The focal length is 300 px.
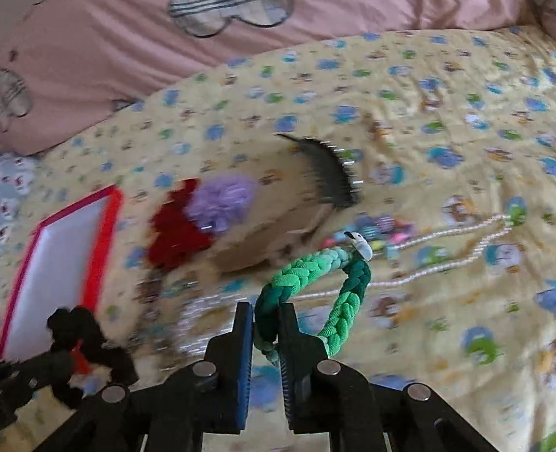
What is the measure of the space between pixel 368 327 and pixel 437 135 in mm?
207

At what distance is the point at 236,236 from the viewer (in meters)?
0.283

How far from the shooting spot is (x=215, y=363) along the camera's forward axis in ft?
0.258

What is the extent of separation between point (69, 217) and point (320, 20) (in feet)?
1.808

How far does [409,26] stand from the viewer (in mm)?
398

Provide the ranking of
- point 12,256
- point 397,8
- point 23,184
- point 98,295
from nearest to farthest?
1. point 98,295
2. point 397,8
3. point 12,256
4. point 23,184

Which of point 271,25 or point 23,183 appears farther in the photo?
point 23,183

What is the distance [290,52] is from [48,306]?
54.9 centimetres

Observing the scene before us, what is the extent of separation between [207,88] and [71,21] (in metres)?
0.342

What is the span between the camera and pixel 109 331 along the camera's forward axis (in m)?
0.275

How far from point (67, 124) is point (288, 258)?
0.636 meters

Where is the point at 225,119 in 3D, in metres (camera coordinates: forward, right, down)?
(0.415, -0.076, -0.158)

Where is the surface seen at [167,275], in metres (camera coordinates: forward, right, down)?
(0.286, -0.113, 0.051)

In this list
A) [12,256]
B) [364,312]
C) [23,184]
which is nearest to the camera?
[364,312]

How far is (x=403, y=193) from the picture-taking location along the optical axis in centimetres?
23.3

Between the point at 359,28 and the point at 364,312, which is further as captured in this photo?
the point at 359,28

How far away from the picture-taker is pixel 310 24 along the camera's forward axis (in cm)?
41.8

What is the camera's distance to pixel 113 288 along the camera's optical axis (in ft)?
1.024

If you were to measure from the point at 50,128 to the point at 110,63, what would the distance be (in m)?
0.247

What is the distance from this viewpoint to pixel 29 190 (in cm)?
55.8

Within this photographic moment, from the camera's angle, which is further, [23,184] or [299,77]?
[23,184]

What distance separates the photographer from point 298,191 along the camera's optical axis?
289 mm

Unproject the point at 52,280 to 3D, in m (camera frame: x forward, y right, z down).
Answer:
(0.352, -0.345, 0.083)
